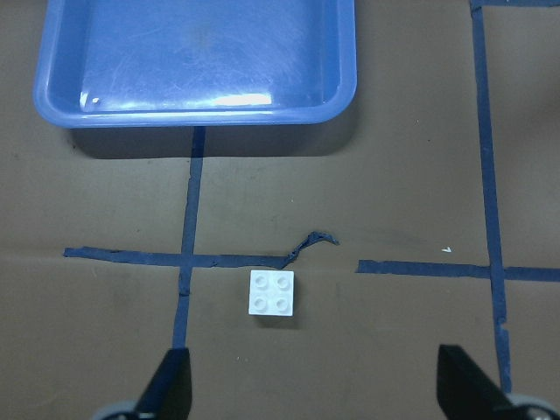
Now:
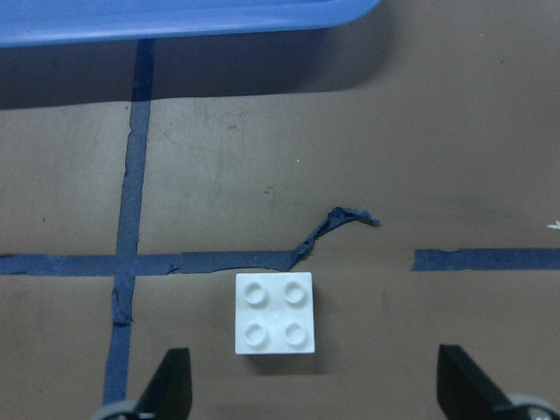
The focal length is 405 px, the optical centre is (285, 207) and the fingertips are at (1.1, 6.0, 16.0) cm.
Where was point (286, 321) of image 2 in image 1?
[277, 298]
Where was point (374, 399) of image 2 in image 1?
[326, 345]
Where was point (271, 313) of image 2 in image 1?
[269, 293]
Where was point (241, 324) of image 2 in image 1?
[252, 298]
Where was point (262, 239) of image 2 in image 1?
[268, 249]
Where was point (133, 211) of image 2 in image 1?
[191, 228]
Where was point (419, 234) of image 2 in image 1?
[362, 251]
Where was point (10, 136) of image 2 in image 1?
[116, 177]
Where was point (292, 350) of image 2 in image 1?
[279, 314]
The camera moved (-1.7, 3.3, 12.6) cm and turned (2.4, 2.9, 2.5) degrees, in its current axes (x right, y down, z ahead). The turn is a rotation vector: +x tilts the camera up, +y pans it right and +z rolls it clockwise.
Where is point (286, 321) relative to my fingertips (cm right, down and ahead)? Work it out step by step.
Match in image 1: (277, 298)
Lens distortion: small
With the camera's turn undone = (277, 298) rotated by (-2.4, -2.9, -2.5) degrees = (261, 317)
Parallax in x = 261 - 286 = -25 px
Pixels from centre = 261 - 285 = -24 px
Depth = (focal length * move right - pixels from centre * move ahead) / parallax = (405 * (-1.7) - (-24) * 12.6) / (-25) = (-688.5 - (-302.4)) / (-25) = -386.1 / (-25) = 15.4 cm
Right of the camera = (x - centre x) * depth / focal length = (286 - 285) * 15.4 / 405 = 0.0 cm
Down from the camera = (y - centre y) * depth / focal length = (321 - 207) * 15.4 / 405 = 4.3 cm
From the fingertips = (right, down, depth) - fingertips = (0.0, 4.3, 15.4) - (1.1, 6.0, 16.0) = (-1.1, -1.7, -0.6) cm
Between the fingers? maybe
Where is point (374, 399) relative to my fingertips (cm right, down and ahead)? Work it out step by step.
Match in image 1: (326, 345)
Lens distortion: small
With the camera's turn undone = (326, 345) rotated by (-2.4, -2.9, -2.5) degrees = (312, 362)
Parallax in x = 312 - 374 = -62 px
Pixels from centre = 312 - 285 = 27 px
Depth = (focal length * move right - pixels from centre * move ahead) / parallax = (405 * (-1.7) - 27 * 12.6) / (-62) = (-688.5 - 340.2) / (-62) = -1028.7 / (-62) = 16.6 cm
Right of the camera = (x - centre x) * depth / focal length = (374 - 285) * 16.6 / 405 = 3.6 cm
Down from the camera = (y - centre y) * depth / focal length = (399 - 207) * 16.6 / 405 = 7.9 cm
From the fingertips = (right, down, depth) - fingertips = (3.6, 7.9, 16.6) - (1.1, 6.0, 16.0) = (2.5, 1.9, 0.6) cm
Between the fingers? no
